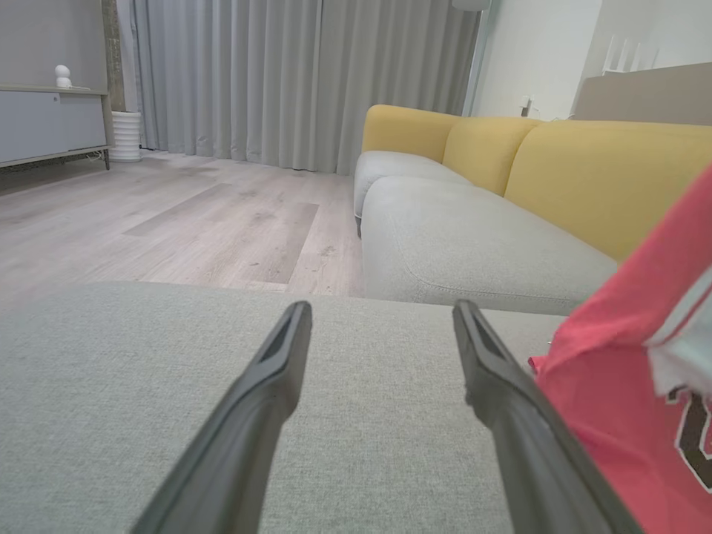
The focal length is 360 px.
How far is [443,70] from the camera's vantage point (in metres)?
3.230

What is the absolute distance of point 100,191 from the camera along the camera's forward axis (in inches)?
79.35

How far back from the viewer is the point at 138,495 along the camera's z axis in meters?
0.189

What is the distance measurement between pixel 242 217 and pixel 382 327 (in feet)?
5.484

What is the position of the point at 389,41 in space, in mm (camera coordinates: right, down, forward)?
(286, -1934, 3147)

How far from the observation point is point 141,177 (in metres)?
2.422

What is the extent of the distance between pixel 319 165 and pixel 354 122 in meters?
0.516

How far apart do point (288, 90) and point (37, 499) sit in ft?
11.577

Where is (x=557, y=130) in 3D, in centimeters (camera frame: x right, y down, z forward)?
(72.8, -49.4, 127.7)

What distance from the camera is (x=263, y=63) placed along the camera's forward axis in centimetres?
319.8

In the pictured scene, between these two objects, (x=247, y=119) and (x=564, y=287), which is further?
(x=247, y=119)

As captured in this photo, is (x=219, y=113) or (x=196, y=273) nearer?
(x=196, y=273)

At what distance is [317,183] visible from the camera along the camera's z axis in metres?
2.977

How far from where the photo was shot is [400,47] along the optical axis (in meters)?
3.163

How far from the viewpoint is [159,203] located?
1931mm

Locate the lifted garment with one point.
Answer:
(647, 386)

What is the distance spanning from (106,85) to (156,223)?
1702 mm

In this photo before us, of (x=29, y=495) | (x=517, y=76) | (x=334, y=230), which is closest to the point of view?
(x=29, y=495)
